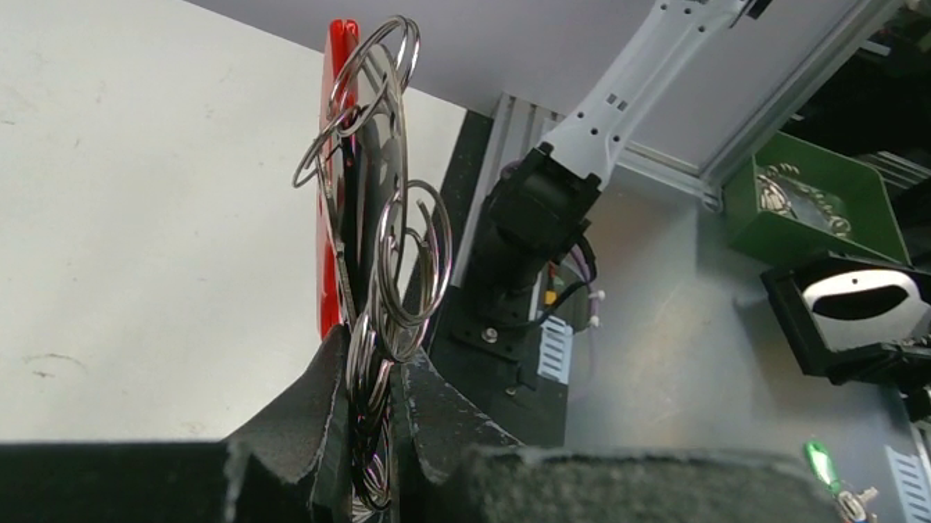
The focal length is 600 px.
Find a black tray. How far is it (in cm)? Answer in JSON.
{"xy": [865, 315], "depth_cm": 63.0}
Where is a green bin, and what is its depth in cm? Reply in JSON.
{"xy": [809, 196], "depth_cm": 80.8}
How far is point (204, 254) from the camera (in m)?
0.531
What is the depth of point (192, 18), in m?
0.734
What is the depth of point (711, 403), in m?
0.571
